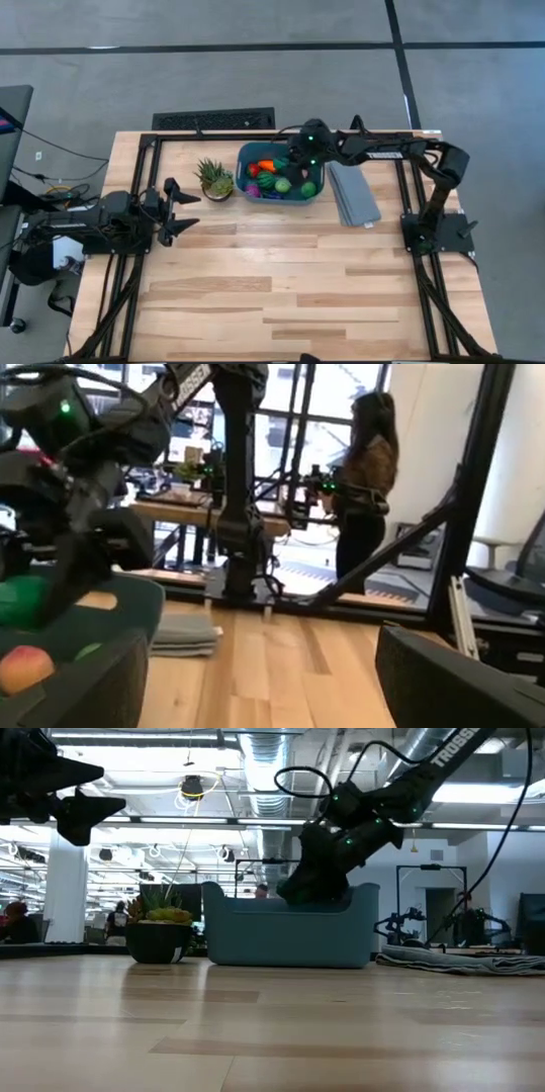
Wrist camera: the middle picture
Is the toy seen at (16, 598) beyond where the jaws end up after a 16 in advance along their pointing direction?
Nope

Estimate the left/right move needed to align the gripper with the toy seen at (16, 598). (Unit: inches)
Left by 6.8 in

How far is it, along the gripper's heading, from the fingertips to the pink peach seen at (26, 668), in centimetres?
~25.3 cm

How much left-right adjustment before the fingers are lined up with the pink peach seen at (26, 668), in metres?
Left by 0.196 m

